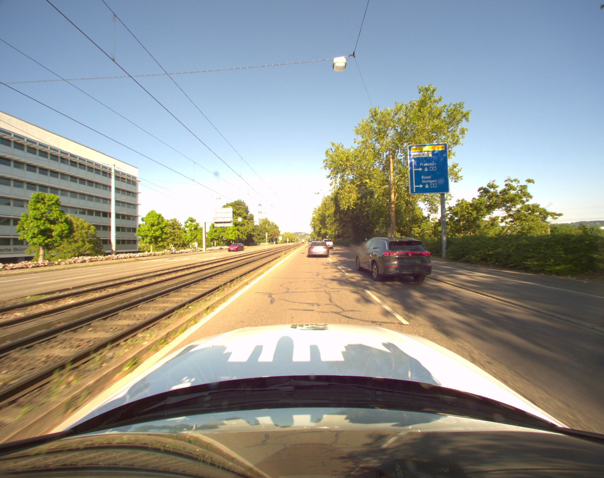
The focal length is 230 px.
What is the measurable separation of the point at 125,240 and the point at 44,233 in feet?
164

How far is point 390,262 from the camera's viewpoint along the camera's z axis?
23.1 feet

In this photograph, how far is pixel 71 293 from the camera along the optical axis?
789 cm

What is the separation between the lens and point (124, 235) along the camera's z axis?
62.9m

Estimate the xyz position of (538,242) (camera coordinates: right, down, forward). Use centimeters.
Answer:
(949, 19, 925)

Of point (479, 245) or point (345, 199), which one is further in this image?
point (345, 199)

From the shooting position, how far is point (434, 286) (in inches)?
294

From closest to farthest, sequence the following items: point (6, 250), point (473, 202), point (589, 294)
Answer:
point (589, 294) → point (473, 202) → point (6, 250)

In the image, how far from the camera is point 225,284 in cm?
869

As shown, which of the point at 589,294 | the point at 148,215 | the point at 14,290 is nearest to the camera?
the point at 589,294

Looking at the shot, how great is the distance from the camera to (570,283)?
6.96 meters

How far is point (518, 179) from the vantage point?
66.3 ft

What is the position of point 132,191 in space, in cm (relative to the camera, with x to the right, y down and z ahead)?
(-4956, -1294, 6434)

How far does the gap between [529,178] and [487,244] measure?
46.3ft

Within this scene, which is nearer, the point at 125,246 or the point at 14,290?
the point at 14,290

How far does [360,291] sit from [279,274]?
4.40 m

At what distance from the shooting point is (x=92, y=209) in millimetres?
54011

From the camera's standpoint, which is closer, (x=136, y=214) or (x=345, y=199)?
(x=345, y=199)

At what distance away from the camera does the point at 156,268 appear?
16.0 metres

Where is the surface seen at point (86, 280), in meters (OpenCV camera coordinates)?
(-11.12, 2.14, 11.43)

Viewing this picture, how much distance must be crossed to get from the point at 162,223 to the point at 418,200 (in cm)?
3802

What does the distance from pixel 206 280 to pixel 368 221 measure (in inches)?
1118

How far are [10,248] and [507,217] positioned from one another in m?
71.8
